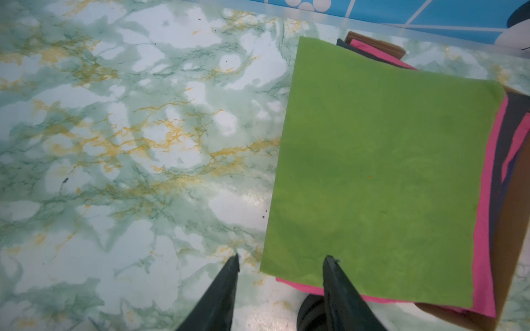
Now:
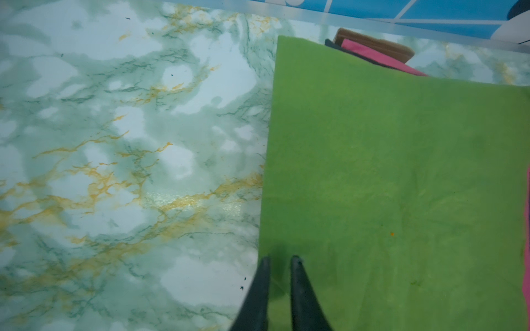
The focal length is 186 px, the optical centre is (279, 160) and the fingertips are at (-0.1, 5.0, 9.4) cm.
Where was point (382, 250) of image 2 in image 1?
[360, 186]
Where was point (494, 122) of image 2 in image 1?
[464, 106]
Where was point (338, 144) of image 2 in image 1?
[335, 113]
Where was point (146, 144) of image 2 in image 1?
[205, 109]
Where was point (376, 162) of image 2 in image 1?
[362, 127]
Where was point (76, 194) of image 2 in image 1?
[158, 138]
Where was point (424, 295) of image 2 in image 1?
[388, 221]
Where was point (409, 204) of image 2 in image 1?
[384, 158]
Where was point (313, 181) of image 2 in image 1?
[315, 135]
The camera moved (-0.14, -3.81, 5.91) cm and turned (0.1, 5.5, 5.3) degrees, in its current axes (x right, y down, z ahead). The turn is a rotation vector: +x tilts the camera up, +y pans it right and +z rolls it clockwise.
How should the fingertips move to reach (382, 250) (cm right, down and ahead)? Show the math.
Match in image 1: (360, 186)
Lens distortion: small
Corrected for the turn = (360, 186) rotated by (-0.1, -5.5, -5.3) degrees = (342, 179)
Parallax in y = 179 - 250 = -71 px
Pixels from centre = 179 - 160 = 19 px
Depth = (focal length * move down - pixels from centre * move ahead) / parallax = (186 * (-3.81) - 19 * 5.91) / (-71) = (-708.66 - 112.29) / (-71) = -820.95 / (-71) = 11.6 cm
Right of the camera: about 6.4 cm
Down from the camera: about 5.3 cm
Offset = (right, down, depth) - fingertips = (6.4, 5.3, 11.6) - (-0.1, 5.0, 9.4) = (6.5, 0.3, 2.2) cm
Between the fingers? no
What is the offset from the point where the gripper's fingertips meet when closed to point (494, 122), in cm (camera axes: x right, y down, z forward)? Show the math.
Match in image 1: (464, 106)
Lens distortion: small
Corrected for the turn = (464, 106) rotated by (-0.1, -5.5, -5.3) degrees = (426, 96)
Parallax in x = 426 - 494 = -68 px
Pixels from centre = 426 - 279 = 147 px
Depth = (focal length * move right - pixels from centre * move ahead) / parallax = (186 * (-0.14) - 147 * 5.91) / (-68) = (-26.04 - 868.77) / (-68) = -894.81 / (-68) = 13.2 cm
Right of the camera: about 15.4 cm
Down from the camera: about -2.5 cm
Offset = (right, down, depth) - fingertips = (15.4, -2.5, 13.2) - (-0.1, 5.0, 9.4) = (15.5, -7.5, 3.8) cm
Between the fingers? no
